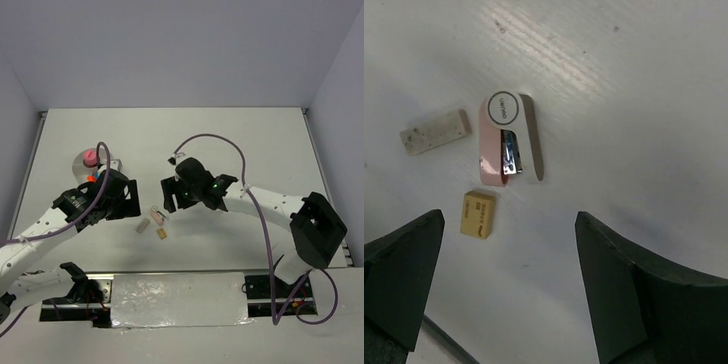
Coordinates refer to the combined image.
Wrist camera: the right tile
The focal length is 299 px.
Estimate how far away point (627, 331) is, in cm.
7.8
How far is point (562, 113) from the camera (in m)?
0.203
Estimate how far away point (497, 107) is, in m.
0.189
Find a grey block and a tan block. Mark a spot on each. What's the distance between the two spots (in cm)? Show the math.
Grey block: pixel (434, 130), depth ~ 22.1 cm
Tan block: pixel (478, 214), depth ~ 22.5 cm
Difference in the image plane ~ 7.0 cm
Depth difference = 22.5 - 22.1 = 0.4 cm
Straight-line distance = sqrt(difference in the image plane**2 + depth difference**2) = sqrt(7.0**2 + 0.4**2) = 7.0 cm
